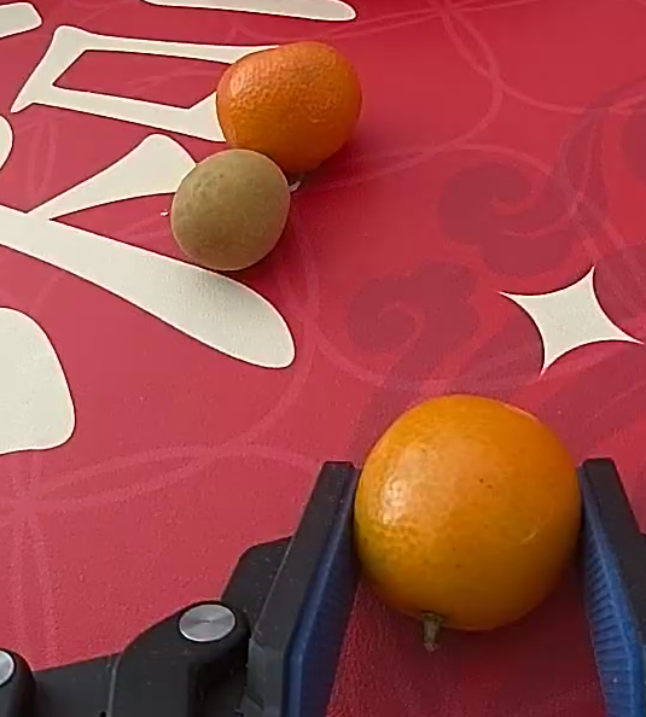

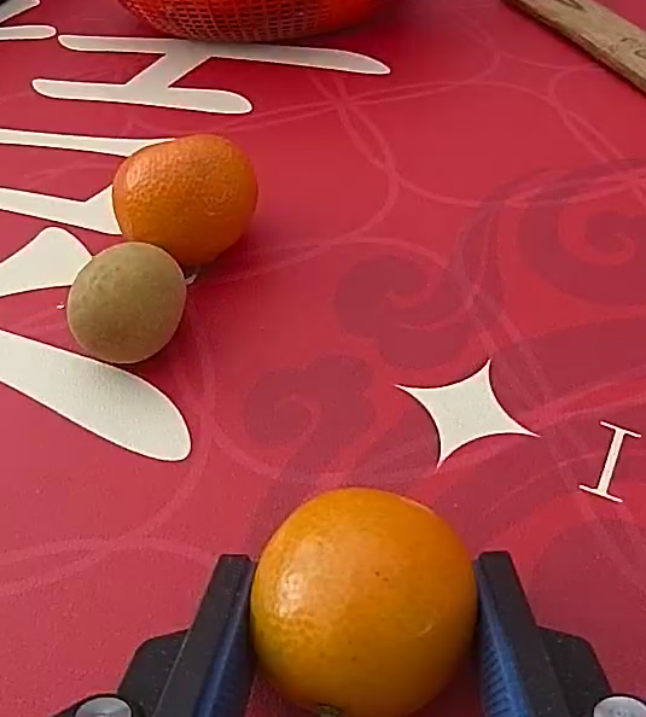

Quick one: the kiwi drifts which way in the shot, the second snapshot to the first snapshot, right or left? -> right
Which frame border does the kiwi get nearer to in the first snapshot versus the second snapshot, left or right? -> right
